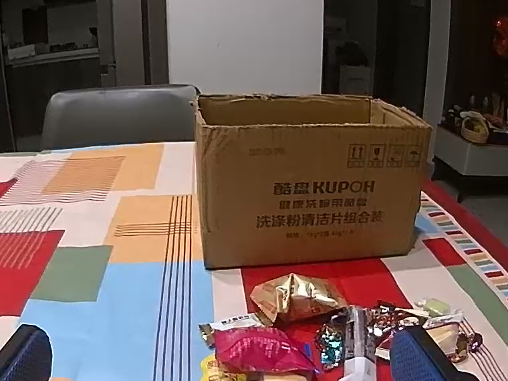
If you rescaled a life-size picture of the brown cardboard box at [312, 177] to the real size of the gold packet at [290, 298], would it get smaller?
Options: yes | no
yes

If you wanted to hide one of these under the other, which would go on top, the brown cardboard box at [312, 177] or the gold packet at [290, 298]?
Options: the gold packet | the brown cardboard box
the brown cardboard box

